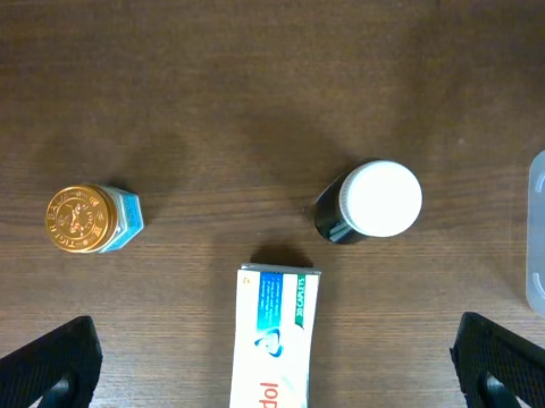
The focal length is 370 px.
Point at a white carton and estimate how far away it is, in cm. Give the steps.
Location: (275, 288)
Edges: (235, 335), (310, 339)
Size in pixels = √((310 − 235)² + (339 − 335)²) = 75 px
True size ≈ 4.5 cm
Distance = focal length × true size ÷ size in pixels = 370 × 4.5 ÷ 75 = 22.2 cm
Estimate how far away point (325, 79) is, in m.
0.255
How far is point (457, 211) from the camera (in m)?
0.249
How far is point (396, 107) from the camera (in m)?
0.252
